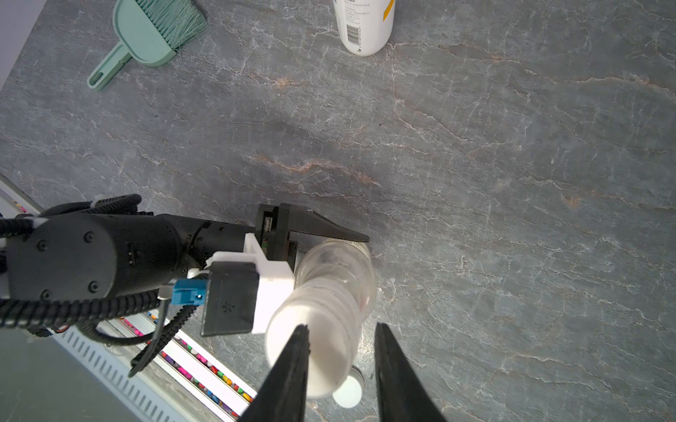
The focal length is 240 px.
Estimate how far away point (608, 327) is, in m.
0.265
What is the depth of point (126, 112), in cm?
34.7
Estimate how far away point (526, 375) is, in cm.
27.3
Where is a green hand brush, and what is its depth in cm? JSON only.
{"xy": [153, 25], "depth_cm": 33.7}
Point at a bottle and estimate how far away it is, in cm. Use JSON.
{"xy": [364, 18], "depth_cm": 24.1}
